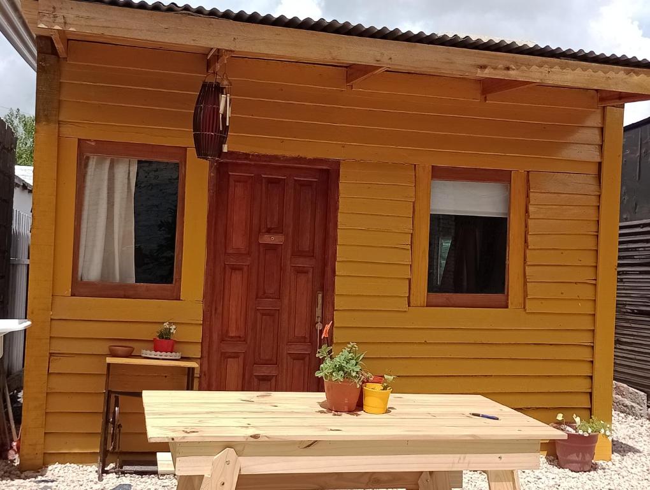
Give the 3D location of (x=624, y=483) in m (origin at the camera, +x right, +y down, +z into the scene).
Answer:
(2.27, 1.80, 5.55)

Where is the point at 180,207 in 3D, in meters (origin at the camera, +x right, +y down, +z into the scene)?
(-1.07, -0.28, 5.41)

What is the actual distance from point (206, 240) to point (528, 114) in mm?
2848

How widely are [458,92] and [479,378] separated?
2.33m

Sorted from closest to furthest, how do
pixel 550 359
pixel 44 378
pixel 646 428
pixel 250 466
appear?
pixel 250 466 < pixel 44 378 < pixel 550 359 < pixel 646 428

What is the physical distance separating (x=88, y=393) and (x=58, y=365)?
0.29 m

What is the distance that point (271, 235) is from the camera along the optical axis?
5.69 m

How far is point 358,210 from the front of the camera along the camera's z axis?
5.72 meters

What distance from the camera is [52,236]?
5.13 m

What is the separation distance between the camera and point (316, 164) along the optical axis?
5.65 metres

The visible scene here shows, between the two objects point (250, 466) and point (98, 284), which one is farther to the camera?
point (98, 284)

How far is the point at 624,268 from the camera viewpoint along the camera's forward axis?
29.4ft

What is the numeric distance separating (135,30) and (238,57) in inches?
45.2

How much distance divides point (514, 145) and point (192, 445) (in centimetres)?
411

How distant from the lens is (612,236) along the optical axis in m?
6.19

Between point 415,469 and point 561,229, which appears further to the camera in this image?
point 561,229

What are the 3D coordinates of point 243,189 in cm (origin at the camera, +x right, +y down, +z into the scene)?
(-63, -43, 564)

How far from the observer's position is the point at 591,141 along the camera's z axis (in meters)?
6.18

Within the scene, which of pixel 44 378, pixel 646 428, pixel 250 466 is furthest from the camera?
pixel 646 428

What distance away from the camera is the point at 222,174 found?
5.59 m

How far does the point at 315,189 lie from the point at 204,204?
2.97ft

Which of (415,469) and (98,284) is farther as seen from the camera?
(98,284)

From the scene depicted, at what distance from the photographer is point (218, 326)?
5.57 meters
